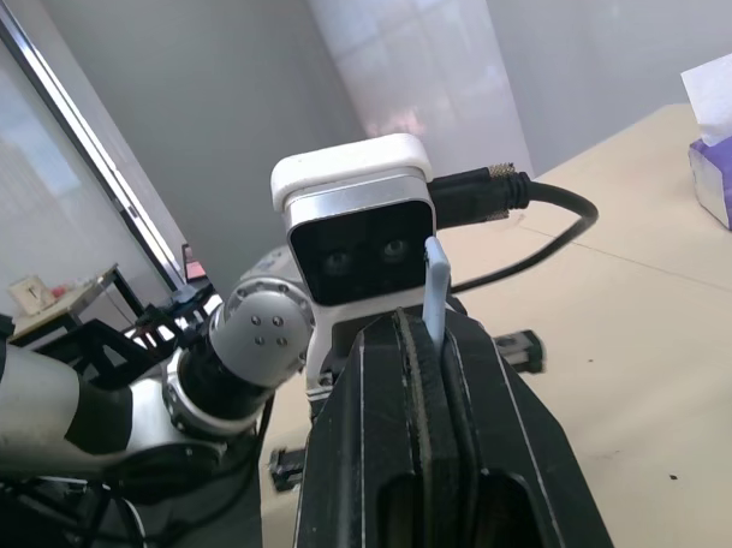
Need the farther of point (186, 403) and point (446, 337) from the camera. Reply in plain English. In terms of distance to the camera, between point (186, 403) and point (446, 337) the larger belongs to point (186, 403).
Between point (403, 189) and point (301, 351), which is further from where the shot was taken? Reply in plain English. Of point (301, 351) and point (403, 189), the more distant from the viewpoint is point (301, 351).
what is distance of point (185, 374) to the camera
In meters, please. Reply in plain English. From the look of it, point (185, 374) is 0.274 m from the camera.
What's the distance from my viewpoint to point (182, 404) in meters? Reply in plain English. Along the camera's viewing axis, point (182, 404) is 0.275 m out.
please estimate depth for point (138, 398)
In meters, please. Reply in plain English. In this image, the depth of point (138, 398) is roughly 0.293 m.
If you measured straight from point (446, 337) to point (301, 351) with a ruler, what would you get in meters? Reply in plain English. Measured point to point, point (446, 337) and point (301, 351) are 0.184 m apart.
